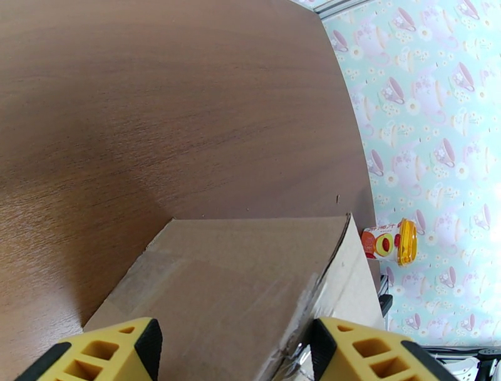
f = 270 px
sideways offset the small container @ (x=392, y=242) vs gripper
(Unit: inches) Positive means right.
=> 11.4
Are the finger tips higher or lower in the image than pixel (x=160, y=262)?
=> lower
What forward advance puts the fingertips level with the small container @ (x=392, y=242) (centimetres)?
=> 27.8
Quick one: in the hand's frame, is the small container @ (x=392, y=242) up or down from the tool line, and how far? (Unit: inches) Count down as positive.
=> 7.3
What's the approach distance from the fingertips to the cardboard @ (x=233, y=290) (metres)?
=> 0.027
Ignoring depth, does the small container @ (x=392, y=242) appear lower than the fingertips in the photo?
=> no
